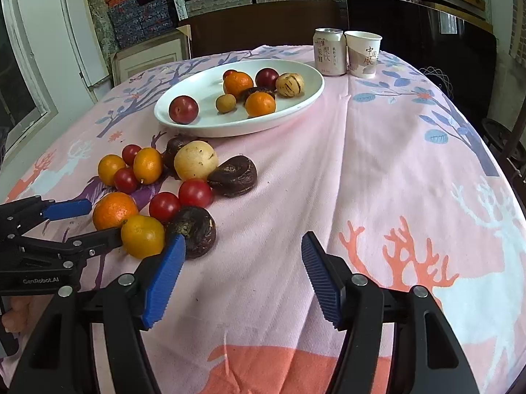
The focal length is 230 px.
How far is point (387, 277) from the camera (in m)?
0.121
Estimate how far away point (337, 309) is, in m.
0.065
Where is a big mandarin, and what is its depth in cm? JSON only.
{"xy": [115, 210], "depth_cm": 17.0}
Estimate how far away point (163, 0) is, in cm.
100.9
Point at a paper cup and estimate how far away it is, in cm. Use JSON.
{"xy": [363, 53], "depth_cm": 31.1}
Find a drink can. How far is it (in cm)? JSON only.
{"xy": [329, 51], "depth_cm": 33.7}
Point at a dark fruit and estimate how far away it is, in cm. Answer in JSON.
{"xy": [195, 230], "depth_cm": 15.9}
